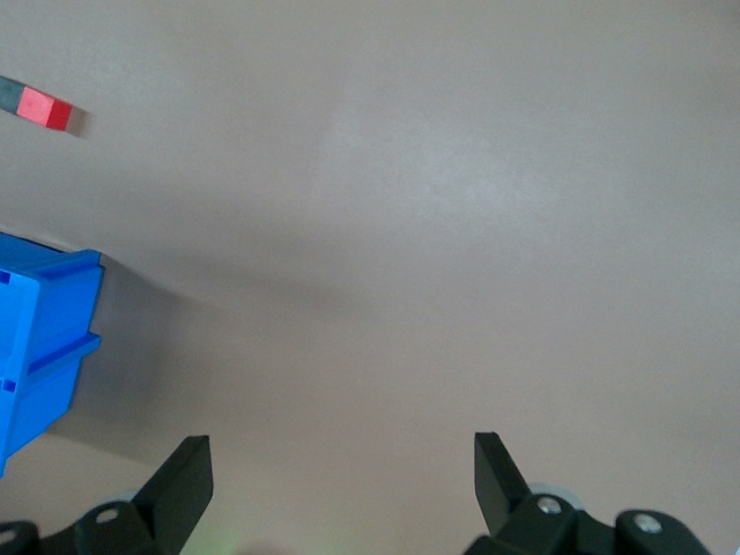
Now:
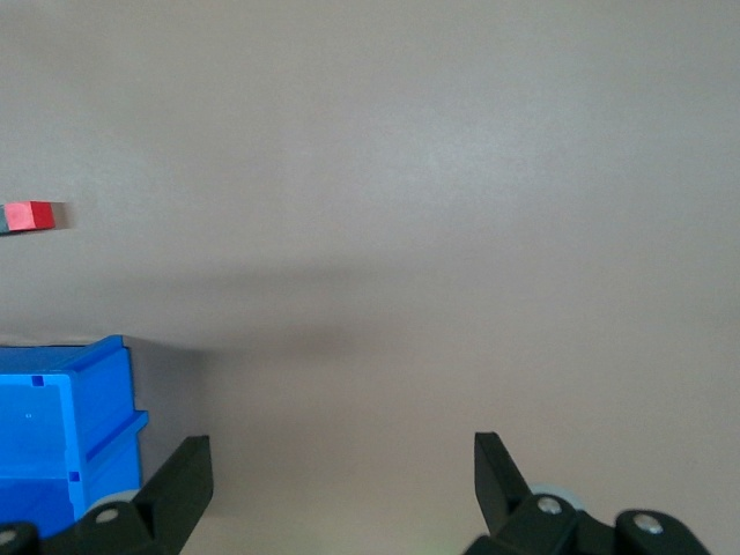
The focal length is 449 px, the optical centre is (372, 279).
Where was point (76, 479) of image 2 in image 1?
[11, 389]
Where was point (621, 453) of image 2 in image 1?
hidden
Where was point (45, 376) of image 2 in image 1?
[14, 275]
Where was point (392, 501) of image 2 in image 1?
[315, 498]
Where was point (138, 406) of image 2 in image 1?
[93, 329]
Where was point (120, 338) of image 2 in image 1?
[98, 255]
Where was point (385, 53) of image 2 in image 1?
[464, 73]
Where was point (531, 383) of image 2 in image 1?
[484, 430]
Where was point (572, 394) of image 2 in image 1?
[517, 453]
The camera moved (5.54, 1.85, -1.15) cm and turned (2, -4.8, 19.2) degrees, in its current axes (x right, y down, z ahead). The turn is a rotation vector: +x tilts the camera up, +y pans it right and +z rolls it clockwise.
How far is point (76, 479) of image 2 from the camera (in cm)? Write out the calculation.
Same point in image 1: (11, 389)
Lens distortion: small
Corrected for the turn = (11, 389) rotated by (-2, 4.8, -19.2) degrees = (119, 501)
Parallax in x = 119 - 76 = 43 px
Pixels from centre = 119 - 372 = -253 px
Depth = (focal length * move right - pixels from centre * move ahead) / parallax = (449 * 5.54 - (-253) * (-1.15)) / 43 = (2487.46 - 290.95) / 43 = 2196.51 / 43 = 51.1 cm
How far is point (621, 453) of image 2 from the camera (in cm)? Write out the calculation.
Same point in image 1: hidden, so can't triangulate
Depth: about 64.2 cm
